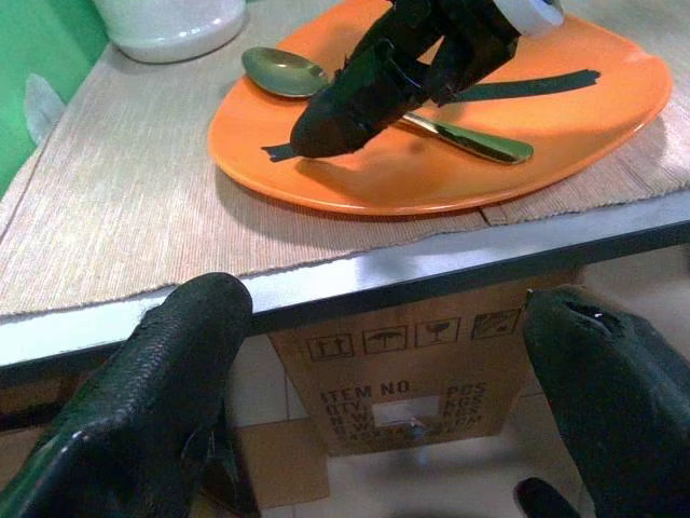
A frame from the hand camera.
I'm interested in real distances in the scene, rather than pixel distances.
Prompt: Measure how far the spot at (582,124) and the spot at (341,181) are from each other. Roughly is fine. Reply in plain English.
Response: Straight-line distance, the spot at (582,124) to the spot at (341,181): 12 cm.

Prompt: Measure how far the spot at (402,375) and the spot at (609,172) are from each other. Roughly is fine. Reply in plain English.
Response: Straight-line distance, the spot at (402,375) to the spot at (609,172): 40 cm.

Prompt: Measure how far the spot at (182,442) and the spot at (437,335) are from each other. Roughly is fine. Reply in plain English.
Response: Straight-line distance, the spot at (182,442) to the spot at (437,335): 43 cm.

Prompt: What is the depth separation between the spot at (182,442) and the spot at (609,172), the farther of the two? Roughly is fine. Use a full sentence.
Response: The distance from the camera to the spot at (609,172) exceeds that to the spot at (182,442) by 13 cm.

